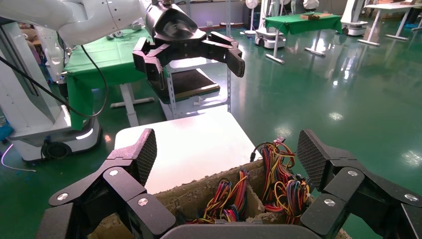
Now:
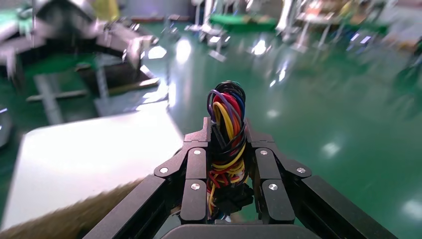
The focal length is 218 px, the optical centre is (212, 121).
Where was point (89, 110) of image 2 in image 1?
[157, 114]
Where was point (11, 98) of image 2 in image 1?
[99, 105]
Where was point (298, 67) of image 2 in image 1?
[367, 63]
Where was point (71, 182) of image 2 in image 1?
[155, 175]
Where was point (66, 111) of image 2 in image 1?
[138, 115]
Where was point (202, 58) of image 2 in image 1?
[259, 60]
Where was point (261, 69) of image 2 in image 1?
[322, 68]
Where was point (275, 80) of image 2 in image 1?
[339, 79]
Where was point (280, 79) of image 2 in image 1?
[345, 78]
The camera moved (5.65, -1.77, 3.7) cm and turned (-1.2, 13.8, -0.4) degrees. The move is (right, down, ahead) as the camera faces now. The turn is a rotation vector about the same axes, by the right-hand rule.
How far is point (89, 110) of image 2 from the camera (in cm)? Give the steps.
Match in image 1: (157, 114)
Lens distortion: small
Without the rotation = (157, 114) rotated by (1.2, -13.8, 0.4) degrees = (96, 108)
Disparity in x = 96 - 89 = 7 px, too small to triangulate
Depth by eye ≈ 201.5 cm
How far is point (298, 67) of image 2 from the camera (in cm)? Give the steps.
Match in image 1: (367, 63)
Lens distortion: small
Without the rotation = (367, 63) rotated by (1.2, -13.8, 0.4) degrees = (299, 66)
Disparity in x = 299 - 298 = 1 px, too small to triangulate
Depth by eye ≈ 363.6 cm
